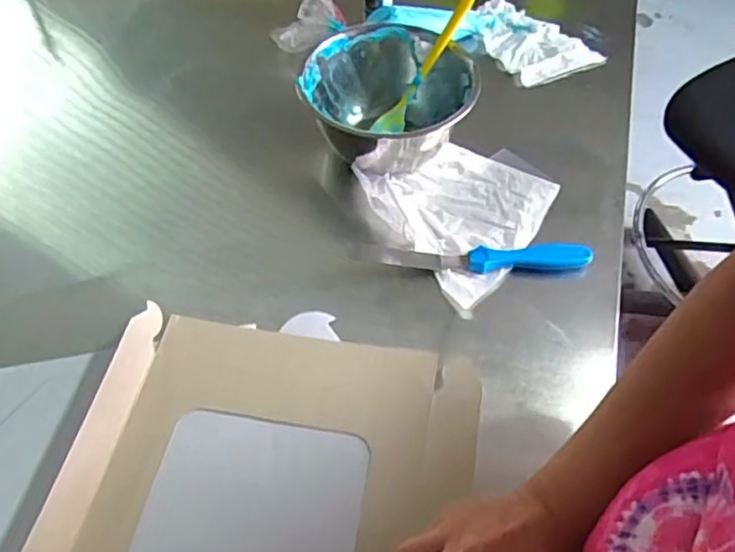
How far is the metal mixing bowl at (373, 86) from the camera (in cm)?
65.1
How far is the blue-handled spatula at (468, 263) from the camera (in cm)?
57.9
